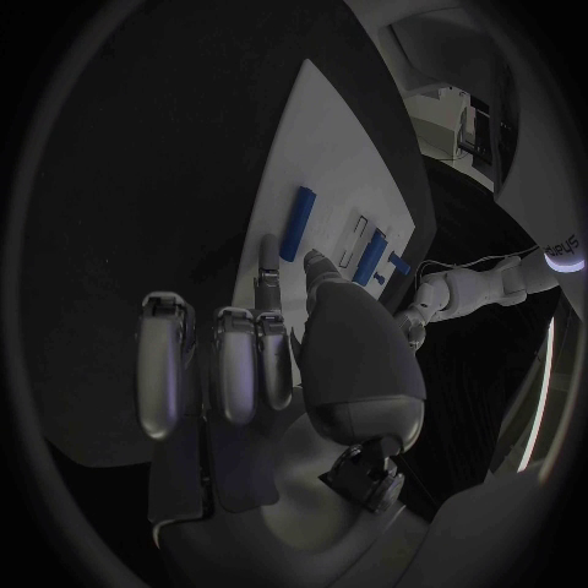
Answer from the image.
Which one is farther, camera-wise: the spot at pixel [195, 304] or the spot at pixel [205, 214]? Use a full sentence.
Of the spot at pixel [195, 304] and the spot at pixel [205, 214], the more distant from the viewpoint is the spot at pixel [195, 304].

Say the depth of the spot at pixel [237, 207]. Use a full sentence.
Relative to the camera, the spot at pixel [237, 207] sits at a depth of 4 inches.

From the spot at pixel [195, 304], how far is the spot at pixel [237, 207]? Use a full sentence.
As the crow flies, the spot at pixel [195, 304] to the spot at pixel [237, 207] is 3 inches.

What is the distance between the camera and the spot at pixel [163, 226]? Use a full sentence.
In camera coordinates, the spot at pixel [163, 226] has a depth of 3 inches.

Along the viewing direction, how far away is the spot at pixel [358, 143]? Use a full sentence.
The camera sees the spot at pixel [358, 143] at a depth of 5 inches.

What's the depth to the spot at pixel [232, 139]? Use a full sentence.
From the viewpoint of this photo, the spot at pixel [232, 139] is 3 inches away.

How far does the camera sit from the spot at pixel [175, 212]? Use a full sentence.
The spot at pixel [175, 212] appears at a camera distance of 3 inches.

